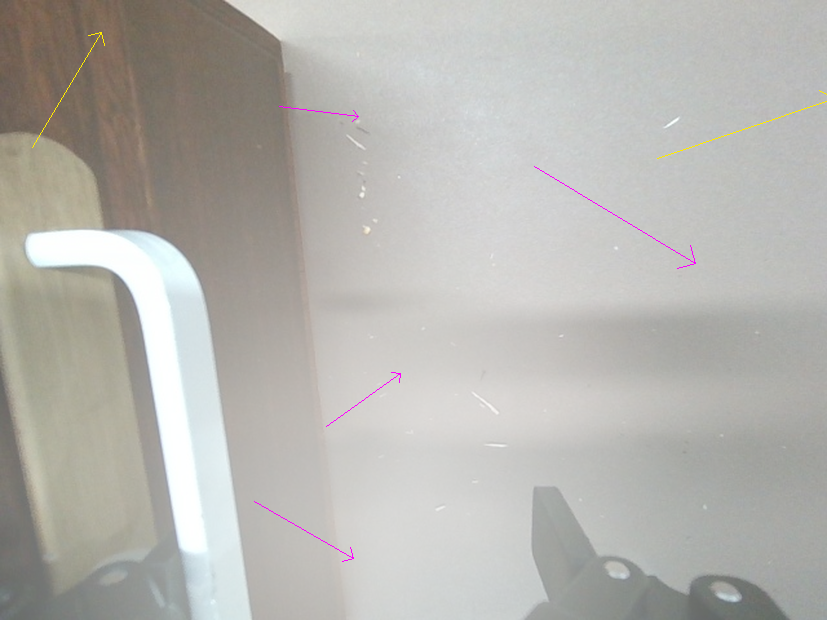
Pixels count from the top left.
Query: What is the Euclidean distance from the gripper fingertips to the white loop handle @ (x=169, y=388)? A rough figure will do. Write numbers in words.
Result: eight centimetres
